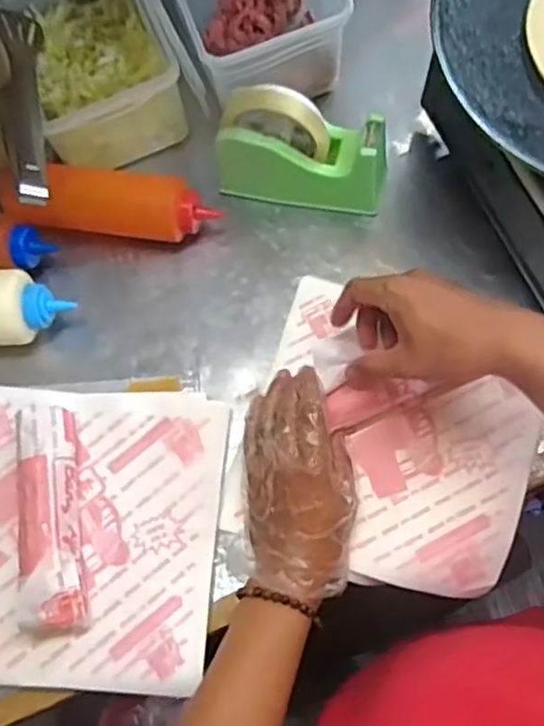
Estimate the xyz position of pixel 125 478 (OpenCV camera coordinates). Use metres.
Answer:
(-0.131, 0.103, 0.584)

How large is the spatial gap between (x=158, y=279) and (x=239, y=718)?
398mm

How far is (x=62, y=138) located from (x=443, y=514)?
50.7cm

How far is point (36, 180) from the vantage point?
0.560 metres

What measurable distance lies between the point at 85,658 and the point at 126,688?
0.043 meters

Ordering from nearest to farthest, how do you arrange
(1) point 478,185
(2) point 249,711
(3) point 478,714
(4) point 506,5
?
(3) point 478,714 < (2) point 249,711 < (4) point 506,5 < (1) point 478,185

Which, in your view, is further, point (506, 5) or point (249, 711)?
point (506, 5)

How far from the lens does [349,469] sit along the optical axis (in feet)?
1.800

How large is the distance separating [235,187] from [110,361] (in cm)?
21.1

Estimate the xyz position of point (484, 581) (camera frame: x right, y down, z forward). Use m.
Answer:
(0.181, 0.187, 0.543)

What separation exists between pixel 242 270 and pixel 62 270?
17.7 cm

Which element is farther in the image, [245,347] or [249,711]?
[245,347]

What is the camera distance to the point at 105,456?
23.20 inches

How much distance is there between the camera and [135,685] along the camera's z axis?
523 mm

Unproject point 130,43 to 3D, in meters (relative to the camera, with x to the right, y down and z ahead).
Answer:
(-0.146, -0.331, 0.710)

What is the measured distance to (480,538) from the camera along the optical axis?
54.6cm

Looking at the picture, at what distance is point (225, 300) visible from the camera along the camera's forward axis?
63.7cm

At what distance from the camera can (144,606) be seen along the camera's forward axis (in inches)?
21.41

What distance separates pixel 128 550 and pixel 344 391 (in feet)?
0.758

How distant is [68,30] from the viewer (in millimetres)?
728

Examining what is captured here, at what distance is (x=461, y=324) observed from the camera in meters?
0.467

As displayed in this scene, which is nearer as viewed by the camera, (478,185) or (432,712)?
(432,712)

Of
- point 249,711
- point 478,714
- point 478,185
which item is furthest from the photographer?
point 478,185
